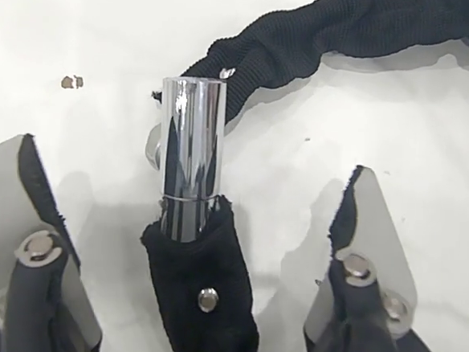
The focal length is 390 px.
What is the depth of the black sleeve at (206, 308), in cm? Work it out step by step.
Physical span ~ 2.8 cm
Endpoints: (162, 321), (251, 296)
Span in the image = sqrt((251 - 162)**2 + (321 - 296)**2) = 92 px
Distance from the camera = focal length * physical span / span in the image = 390 * 2.8 / 92 = 11.9 cm
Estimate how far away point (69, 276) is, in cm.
8.5
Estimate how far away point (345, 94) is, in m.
0.150
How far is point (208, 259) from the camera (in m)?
0.114
